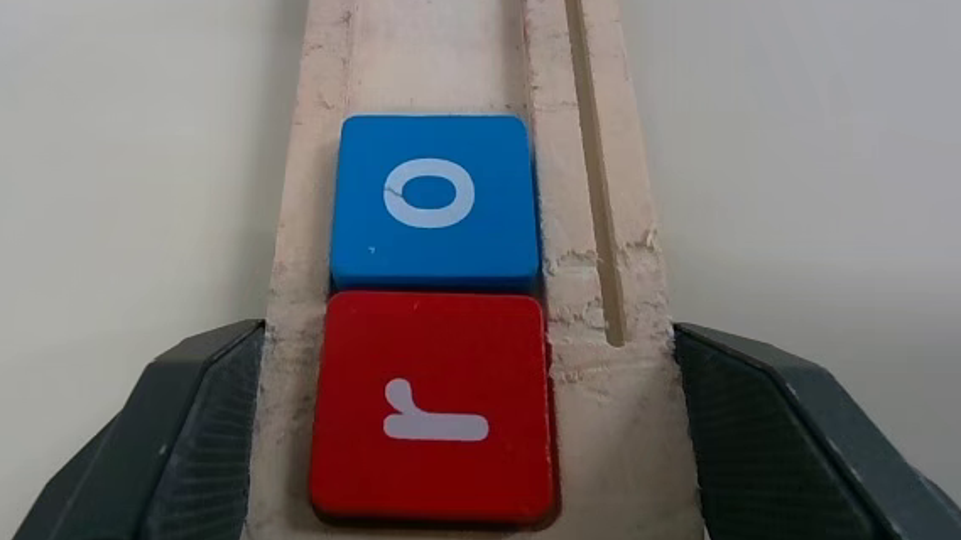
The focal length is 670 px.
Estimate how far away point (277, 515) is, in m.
0.089
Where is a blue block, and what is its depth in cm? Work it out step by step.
Pixel: (433, 198)
Endpoints: (335, 203), (534, 203)
Size in the image = 534 - 335 = 199 px
Actual size: about 3.1 cm
Depth = focal length * actual size / size in the image = 670 * 3.1 / 199 = 10.4 cm
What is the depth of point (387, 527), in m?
0.086
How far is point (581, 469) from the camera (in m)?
0.089
